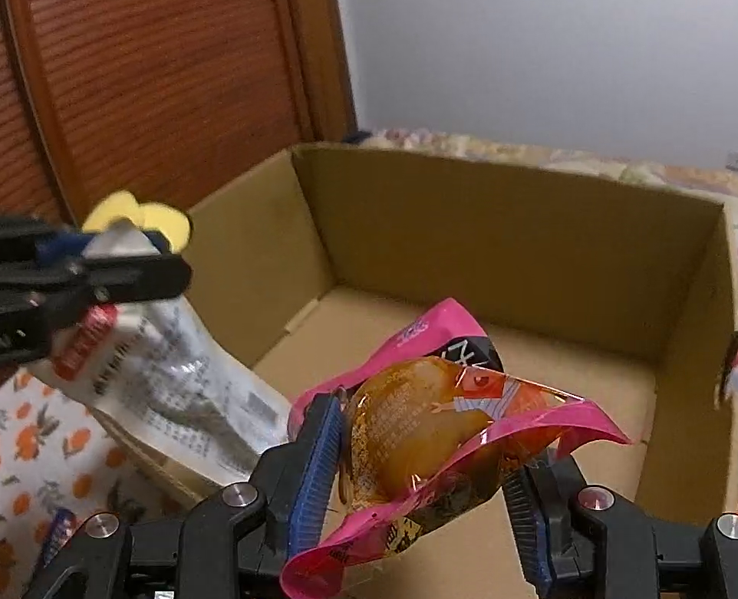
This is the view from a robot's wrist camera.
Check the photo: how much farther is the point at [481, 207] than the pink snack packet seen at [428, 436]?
About 20.1 centimetres
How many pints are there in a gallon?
There are eight pints in a gallon.
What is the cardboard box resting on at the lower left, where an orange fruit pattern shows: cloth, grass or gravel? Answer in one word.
Cloth
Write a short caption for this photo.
A robot gripper holds a pink-edged snack packet over an open box while another arm grips a white packet.
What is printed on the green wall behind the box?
The wall isn't green; it's plain pale grey.
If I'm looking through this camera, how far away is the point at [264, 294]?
About 34.5 centimetres
